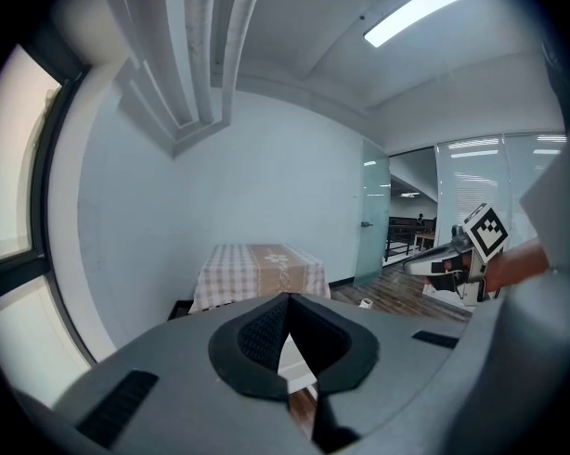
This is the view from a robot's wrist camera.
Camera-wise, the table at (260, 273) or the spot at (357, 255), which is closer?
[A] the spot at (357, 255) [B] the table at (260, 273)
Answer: B
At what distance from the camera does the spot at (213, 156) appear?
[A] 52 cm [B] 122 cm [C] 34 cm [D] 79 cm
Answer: B
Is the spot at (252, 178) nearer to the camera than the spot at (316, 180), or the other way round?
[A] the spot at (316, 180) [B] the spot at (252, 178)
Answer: B
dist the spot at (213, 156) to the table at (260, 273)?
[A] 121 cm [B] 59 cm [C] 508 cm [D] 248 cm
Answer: A
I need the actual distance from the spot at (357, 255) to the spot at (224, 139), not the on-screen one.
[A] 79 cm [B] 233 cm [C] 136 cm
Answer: B
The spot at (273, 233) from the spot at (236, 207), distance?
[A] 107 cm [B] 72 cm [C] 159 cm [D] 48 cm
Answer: D
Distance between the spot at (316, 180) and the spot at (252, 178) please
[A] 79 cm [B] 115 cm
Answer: A
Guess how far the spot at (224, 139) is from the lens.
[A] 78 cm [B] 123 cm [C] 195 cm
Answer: B
